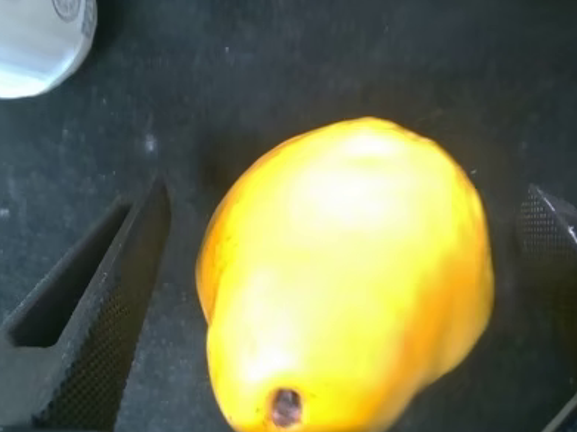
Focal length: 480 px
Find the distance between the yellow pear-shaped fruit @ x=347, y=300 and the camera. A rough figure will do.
Approx. 7 cm
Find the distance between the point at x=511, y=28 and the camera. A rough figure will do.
Approx. 13 cm
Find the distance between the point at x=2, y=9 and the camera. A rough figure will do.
Approx. 10 cm
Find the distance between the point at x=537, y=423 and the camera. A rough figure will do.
Approx. 15 cm
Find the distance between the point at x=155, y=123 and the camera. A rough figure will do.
Approx. 14 cm
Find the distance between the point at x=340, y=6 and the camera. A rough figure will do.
Approx. 13 cm
